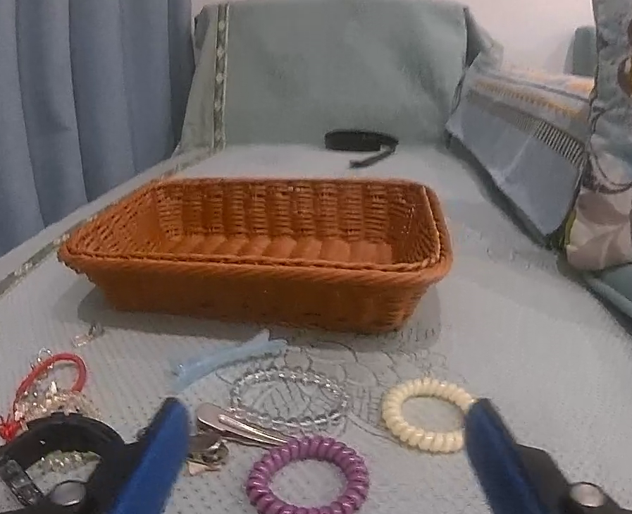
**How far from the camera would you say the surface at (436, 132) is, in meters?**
1.100 m.

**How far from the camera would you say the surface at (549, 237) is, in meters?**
0.470 m.

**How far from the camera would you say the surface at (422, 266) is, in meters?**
0.249 m.

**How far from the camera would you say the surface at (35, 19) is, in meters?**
0.607 m.

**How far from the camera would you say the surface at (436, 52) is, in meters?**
1.072 m.

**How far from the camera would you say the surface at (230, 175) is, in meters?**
0.796 m.

